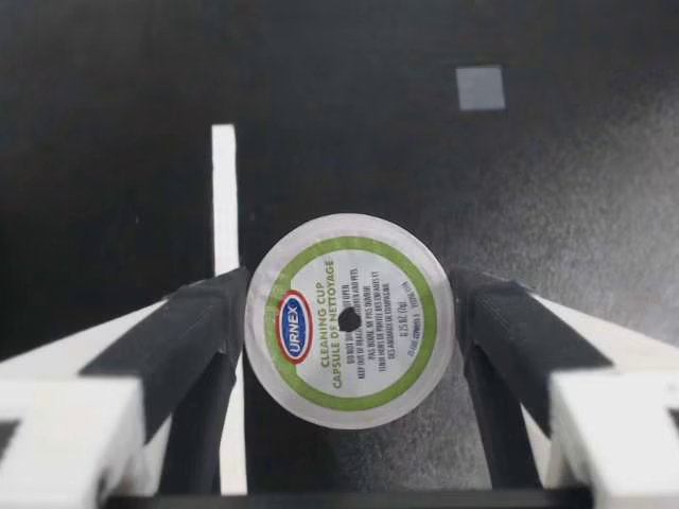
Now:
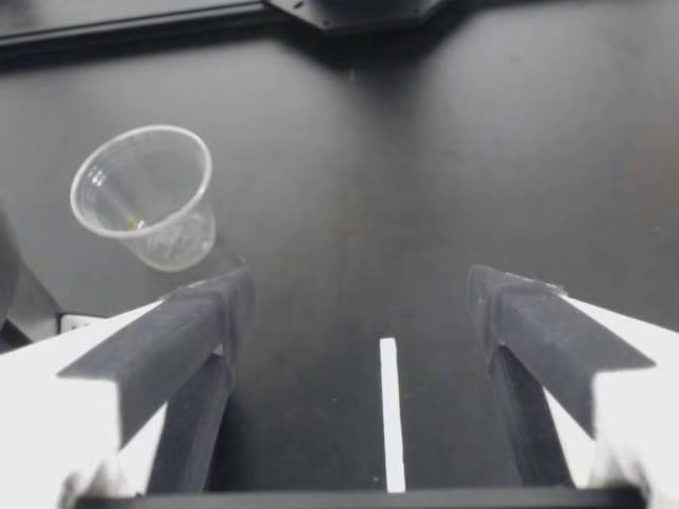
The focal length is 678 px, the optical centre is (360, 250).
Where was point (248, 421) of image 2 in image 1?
[17, 265]
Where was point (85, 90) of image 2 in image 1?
out of view
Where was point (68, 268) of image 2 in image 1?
out of view
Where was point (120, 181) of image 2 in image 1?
out of view
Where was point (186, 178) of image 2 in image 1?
out of view
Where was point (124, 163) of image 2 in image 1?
out of view
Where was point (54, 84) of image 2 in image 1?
out of view
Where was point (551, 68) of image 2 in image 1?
out of view
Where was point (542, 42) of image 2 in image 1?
out of view
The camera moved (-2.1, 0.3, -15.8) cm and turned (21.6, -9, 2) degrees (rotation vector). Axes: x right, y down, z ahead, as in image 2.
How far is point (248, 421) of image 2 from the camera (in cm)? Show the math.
In image 1: (17, 265)
Lens distortion: small
Corrected for the turn = (17, 265) rotated by (-21.6, 9, -2) degrees = (126, 537)
Parallax in x = 126 − 248 = -122 px
Pixels from centre = 126 − 360 = -234 px
Depth = (focal length × move right − pixels from centre × move ahead) ÷ parallax = (678 × (-2.1) − (-234) × (-15.8)) ÷ (-122) = (-1423.8 − 3697.2) ÷ (-122) = -5121 ÷ (-122) = 42.0 cm
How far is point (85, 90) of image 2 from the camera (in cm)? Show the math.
In image 1: out of view, so can't triangulate
Depth by eye ≈ 61.0 cm
